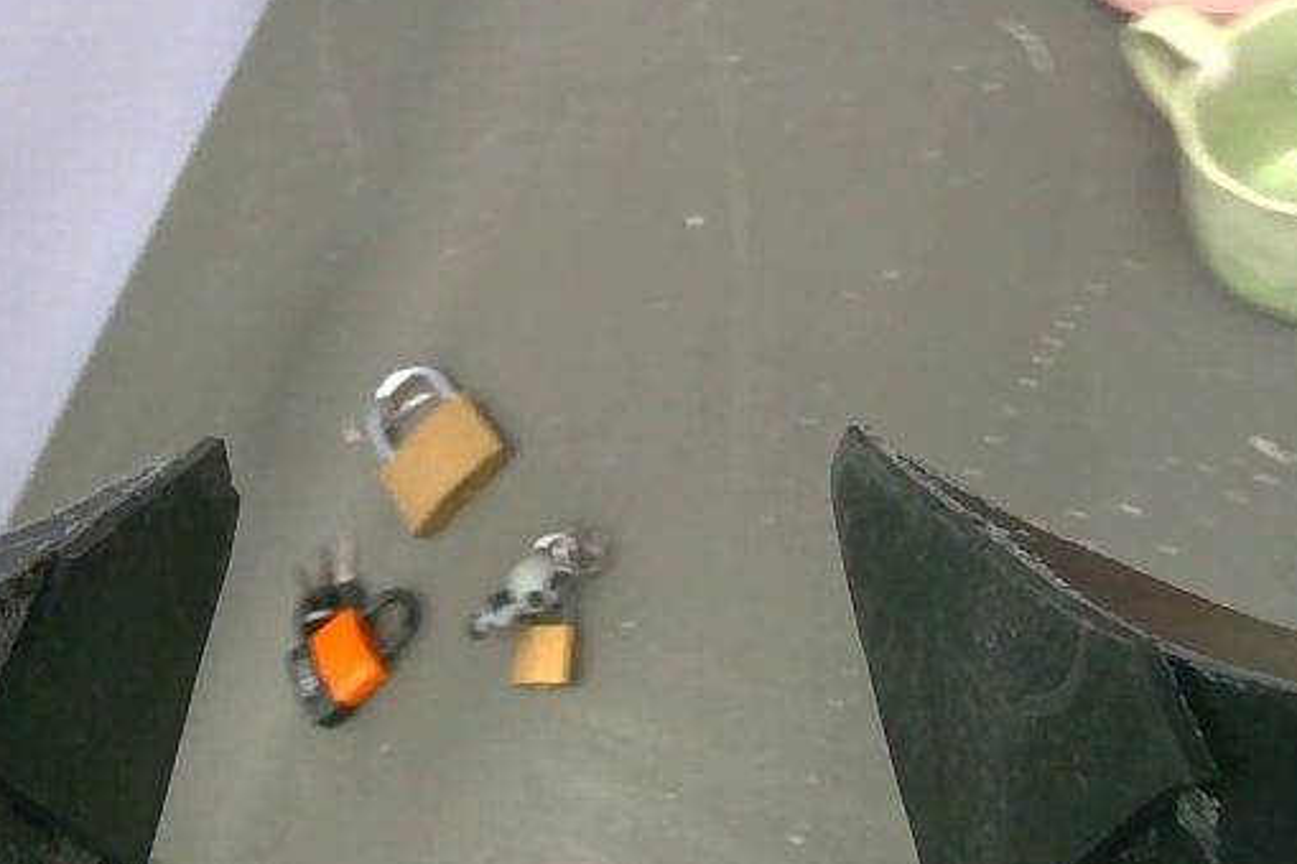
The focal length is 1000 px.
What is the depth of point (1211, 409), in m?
0.364
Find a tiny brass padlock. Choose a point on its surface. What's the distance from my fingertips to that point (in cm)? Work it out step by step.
Where the fingertips would meet: pixel (535, 455), depth ≈ 14.9 cm
Tiny brass padlock: pixel (434, 465), depth ≈ 52.8 cm
Ahead = object depth - fingertip depth = 52.8 - 14.9 = 37.9 cm
Right of the fingertips ≈ -6.3 cm
Down from the fingertips ≈ 5.7 cm
Total distance = √(ahead² + right² + down²) = √(37.9² + (-6.3)² + 5.7²) = 38.8 cm
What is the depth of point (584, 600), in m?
0.466
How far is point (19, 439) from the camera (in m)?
0.807
